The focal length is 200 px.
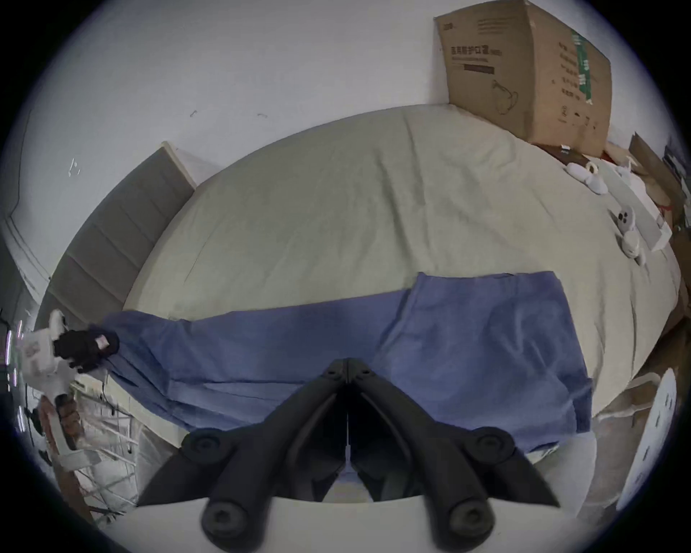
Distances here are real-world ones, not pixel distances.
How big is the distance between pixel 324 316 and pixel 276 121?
40.52 inches

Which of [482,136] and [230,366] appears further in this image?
[482,136]

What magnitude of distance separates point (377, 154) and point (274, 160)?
15.85 inches

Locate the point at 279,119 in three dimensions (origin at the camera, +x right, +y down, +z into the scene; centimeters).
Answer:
(-32.4, -76.7, 77.4)

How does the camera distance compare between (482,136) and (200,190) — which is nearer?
(482,136)

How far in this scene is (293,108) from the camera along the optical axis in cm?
73.7

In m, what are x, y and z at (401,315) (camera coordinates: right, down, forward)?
(0.055, 0.038, 0.193)

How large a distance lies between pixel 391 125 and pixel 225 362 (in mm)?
751

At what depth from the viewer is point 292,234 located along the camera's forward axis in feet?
1.05

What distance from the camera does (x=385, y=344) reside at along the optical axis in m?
0.18

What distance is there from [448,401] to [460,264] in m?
0.14

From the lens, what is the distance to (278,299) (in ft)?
0.83

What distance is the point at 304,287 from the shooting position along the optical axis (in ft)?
0.83

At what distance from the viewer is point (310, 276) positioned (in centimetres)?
26.0

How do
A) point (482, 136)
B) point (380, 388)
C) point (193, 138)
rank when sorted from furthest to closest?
point (193, 138) > point (482, 136) > point (380, 388)

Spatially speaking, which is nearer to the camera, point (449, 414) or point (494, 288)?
point (449, 414)

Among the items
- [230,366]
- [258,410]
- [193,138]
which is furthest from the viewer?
[193,138]

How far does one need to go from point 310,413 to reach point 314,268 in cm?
21.7

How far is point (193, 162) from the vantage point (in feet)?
2.82

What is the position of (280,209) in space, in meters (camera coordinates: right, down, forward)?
(-0.131, -0.135, 0.384)

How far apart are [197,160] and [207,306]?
1112 millimetres

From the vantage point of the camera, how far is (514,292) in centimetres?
16.5

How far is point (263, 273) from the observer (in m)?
0.29
